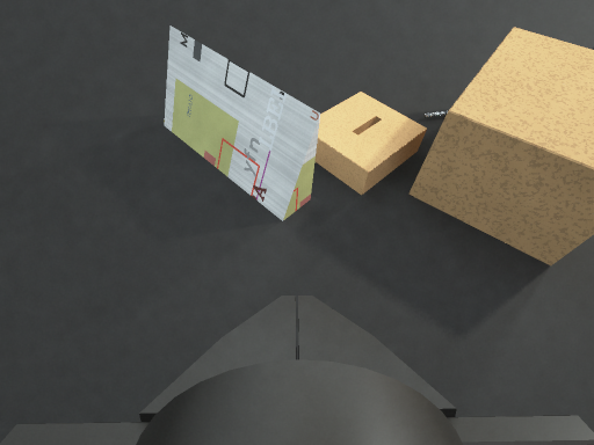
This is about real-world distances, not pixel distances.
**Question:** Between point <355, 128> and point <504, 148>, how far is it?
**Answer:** around 4.3 inches

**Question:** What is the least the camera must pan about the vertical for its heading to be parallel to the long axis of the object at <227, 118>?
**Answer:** around 50°

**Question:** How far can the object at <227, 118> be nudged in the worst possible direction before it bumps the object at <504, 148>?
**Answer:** around 3.1 inches

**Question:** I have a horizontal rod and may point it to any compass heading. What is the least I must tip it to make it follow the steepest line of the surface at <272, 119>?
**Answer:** around 69°

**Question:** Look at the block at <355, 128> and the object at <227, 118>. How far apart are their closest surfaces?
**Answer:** around 1.3 inches

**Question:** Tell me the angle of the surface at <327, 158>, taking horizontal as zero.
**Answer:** around 90°

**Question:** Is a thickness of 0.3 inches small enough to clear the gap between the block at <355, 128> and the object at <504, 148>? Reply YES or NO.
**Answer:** YES

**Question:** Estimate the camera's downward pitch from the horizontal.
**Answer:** around 53°

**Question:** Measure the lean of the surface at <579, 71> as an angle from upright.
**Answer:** around 90°

